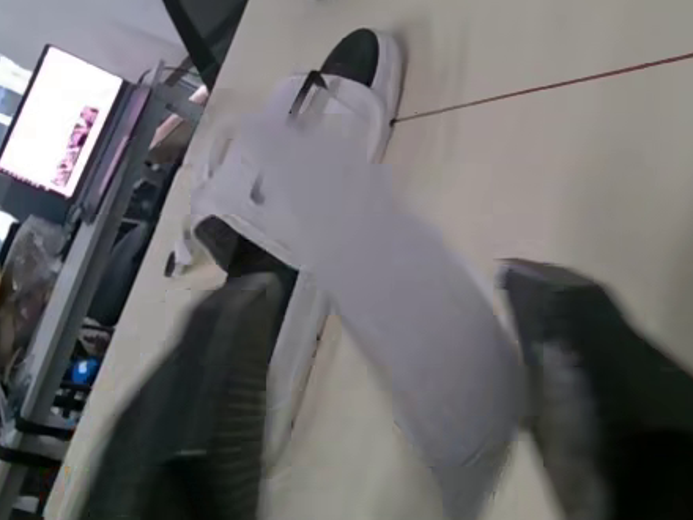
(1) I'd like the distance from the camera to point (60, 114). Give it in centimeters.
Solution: Roughly 147.6 cm
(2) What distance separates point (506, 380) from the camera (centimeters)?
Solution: Roughly 8.6 cm
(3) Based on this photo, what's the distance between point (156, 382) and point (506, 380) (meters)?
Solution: Roughly 0.046 m
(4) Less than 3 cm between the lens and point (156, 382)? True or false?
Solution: False
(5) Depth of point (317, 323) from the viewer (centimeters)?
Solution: Roughly 30.6 cm
